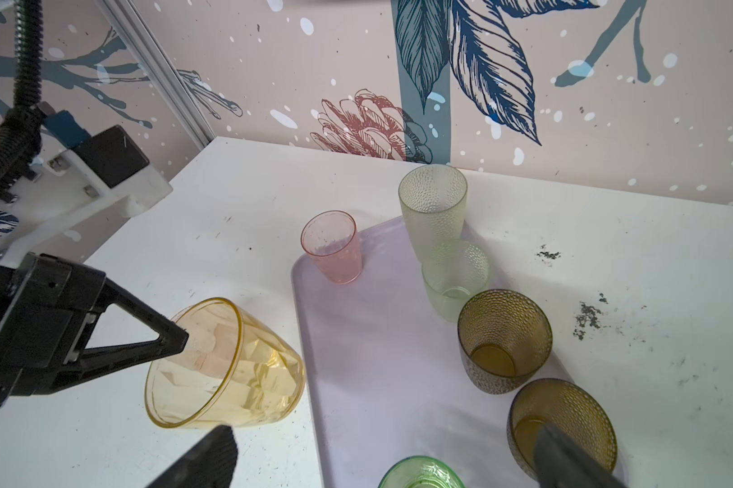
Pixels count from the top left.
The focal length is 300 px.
1. When a scanner sweeps this picture from top to bottom, does it reach the amber tumbler @ (505, 331) earlier than the tall frosted tumbler @ (433, 188)?
[A] no
[B] yes
[A] no
2. Suppose two copies of the amber tumbler @ (505, 331) slid sideways at the same speed in opposite directions. Which way, right or left, is the one that exits the photo first going?
[A] right
[B] left
[A] right
3. If the photo is revealed on screen with an upward wipe, which of the amber tumbler @ (505, 331) or the tall frosted tumbler @ (433, 188) shows up first?
[A] the amber tumbler
[B] the tall frosted tumbler
[A] the amber tumbler
4. Which way, left or right, should a helper shove the amber tumbler @ (505, 331), as seen by the camera, so the gap between it and the gripper grows?
[A] right
[B] left
[A] right
